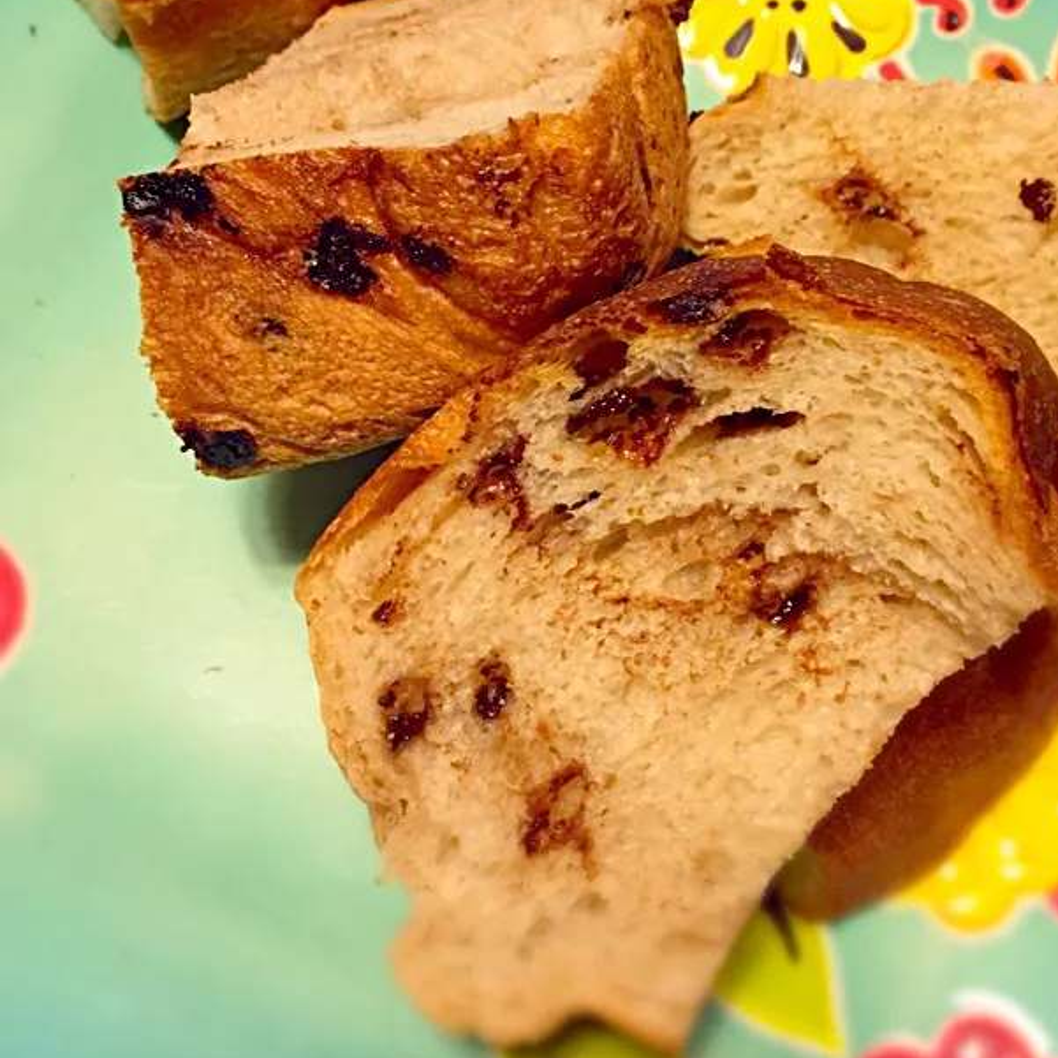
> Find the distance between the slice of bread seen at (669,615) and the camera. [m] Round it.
0.20m
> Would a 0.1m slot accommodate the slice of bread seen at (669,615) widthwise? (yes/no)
yes
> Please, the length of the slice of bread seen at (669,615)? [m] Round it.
0.11m
